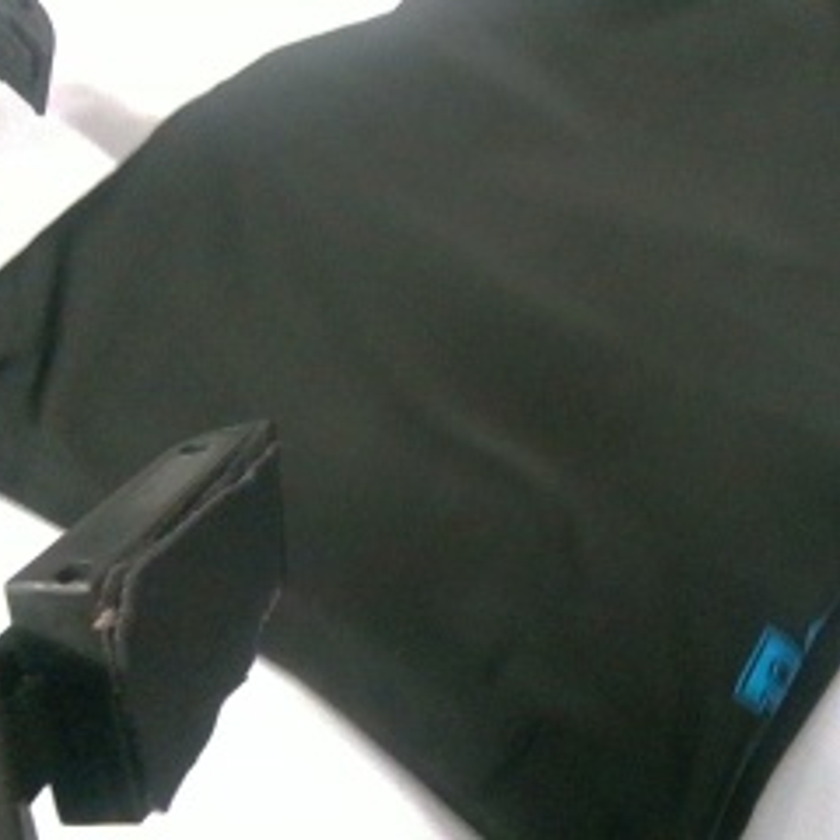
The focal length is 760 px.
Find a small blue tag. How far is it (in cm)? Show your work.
Location: (771, 670)
Opposite edges: (752, 707), (786, 638)
Size in the image = √((786 - 752)² + (707 - 638)²) = 77 px
Actual size ≈ 1.3 cm
Depth = focal length · actual size / size in the image = 760 · 1.3 / 77 = 12.8 cm
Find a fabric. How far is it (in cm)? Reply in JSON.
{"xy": [596, 253], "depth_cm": 17.6}
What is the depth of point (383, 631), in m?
0.138
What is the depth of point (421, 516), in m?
0.148
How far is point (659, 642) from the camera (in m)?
0.133
